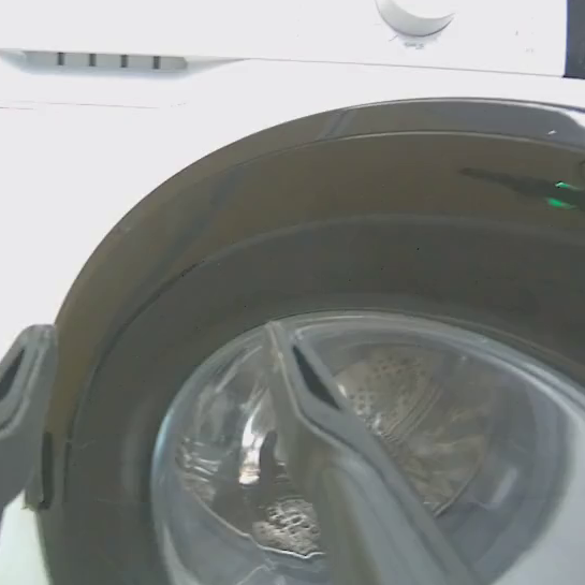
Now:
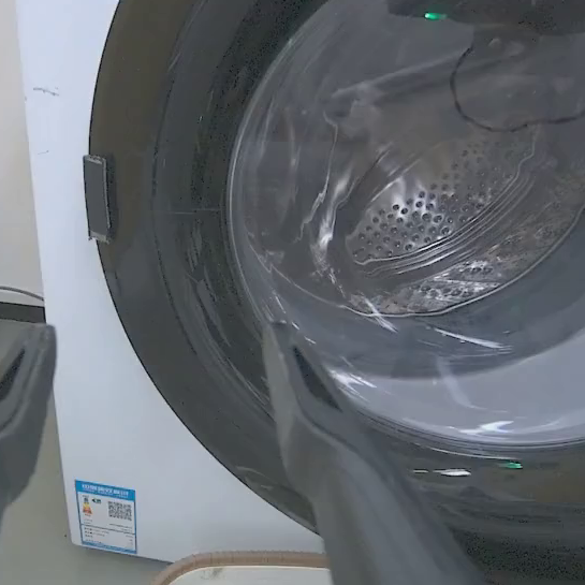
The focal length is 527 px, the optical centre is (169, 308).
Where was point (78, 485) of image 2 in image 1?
out of view
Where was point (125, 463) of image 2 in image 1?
out of view
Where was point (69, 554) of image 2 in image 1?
out of view
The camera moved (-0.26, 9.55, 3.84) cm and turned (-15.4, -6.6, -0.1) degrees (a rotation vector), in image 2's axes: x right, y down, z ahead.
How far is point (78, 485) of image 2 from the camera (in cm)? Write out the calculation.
Same point in image 1: out of view, so can't triangulate
Depth by eye ≈ 57.0 cm
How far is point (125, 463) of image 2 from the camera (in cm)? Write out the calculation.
Same point in image 1: out of view, so can't triangulate
Depth by eye ≈ 53.9 cm
